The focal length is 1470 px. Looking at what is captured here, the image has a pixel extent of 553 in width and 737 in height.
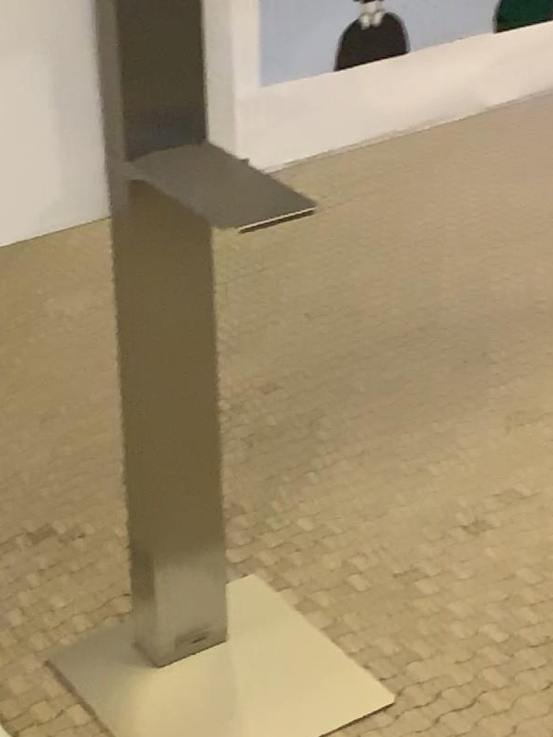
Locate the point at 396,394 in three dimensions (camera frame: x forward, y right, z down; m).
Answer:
(3.10, 0.25, 0.06)

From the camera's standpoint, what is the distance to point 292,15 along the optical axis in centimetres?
208

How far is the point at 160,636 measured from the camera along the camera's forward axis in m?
2.28

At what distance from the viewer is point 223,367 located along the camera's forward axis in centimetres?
325

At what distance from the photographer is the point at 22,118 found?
186 centimetres

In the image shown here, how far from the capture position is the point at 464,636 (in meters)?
2.37

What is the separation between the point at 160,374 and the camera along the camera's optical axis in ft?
6.88

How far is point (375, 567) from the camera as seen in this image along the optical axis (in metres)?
2.53

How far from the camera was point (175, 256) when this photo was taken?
2.04 metres

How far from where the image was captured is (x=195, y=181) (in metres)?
1.99
